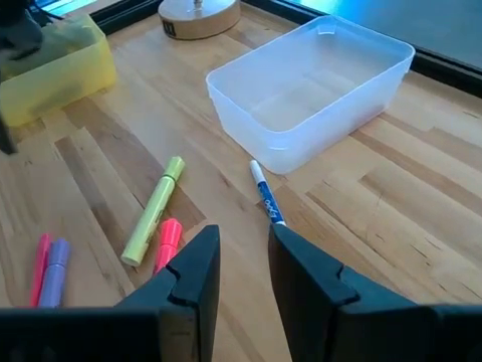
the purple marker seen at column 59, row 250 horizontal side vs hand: Left
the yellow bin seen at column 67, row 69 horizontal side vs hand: Left
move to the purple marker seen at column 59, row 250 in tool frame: Left: 15.5 centimeters, down: 10.9 centimeters, forward: 15.9 centimeters
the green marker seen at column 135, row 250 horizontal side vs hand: Left
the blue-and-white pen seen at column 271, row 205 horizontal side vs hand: Right
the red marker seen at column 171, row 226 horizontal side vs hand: Left
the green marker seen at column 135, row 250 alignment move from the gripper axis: Left: 8.2 centimeters, down: 10.1 centimeters
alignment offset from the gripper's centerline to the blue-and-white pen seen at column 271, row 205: Right: 3.9 centimeters, down: 7.1 centimeters
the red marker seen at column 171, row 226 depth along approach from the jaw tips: 16.4 centimeters
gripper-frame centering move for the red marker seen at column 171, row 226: Left: 5.2 centimeters, down: 8.7 centimeters
